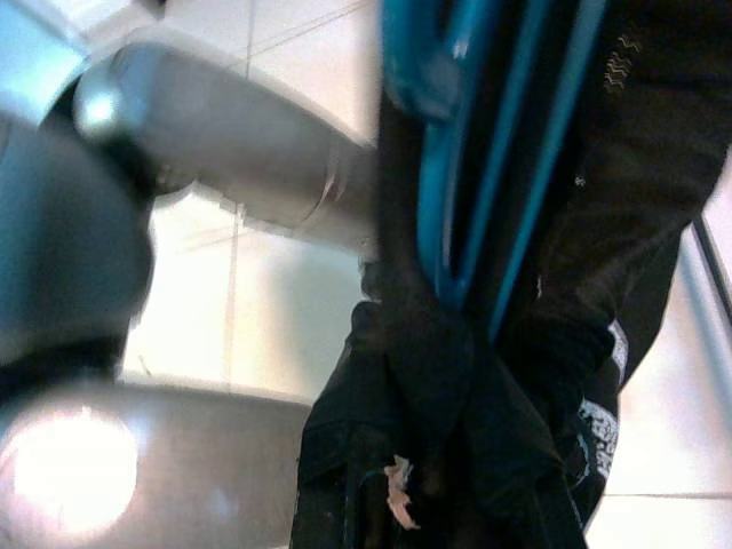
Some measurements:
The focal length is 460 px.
(1) Camera distance of the spot at x=692, y=421?
Solution: 61.8cm.
(2) Estimate the true distance between the spot at x=711, y=394 and the spot at x=394, y=372.
Solution: 72.9cm.
(3) Which one is less deep in the scene, the spot at x=184, y=455 or the spot at x=394, y=372?
Solution: The spot at x=394, y=372.
(4) Compute the depth of the spot at x=230, y=201 in camera coordinates.
Solution: 32.2cm.
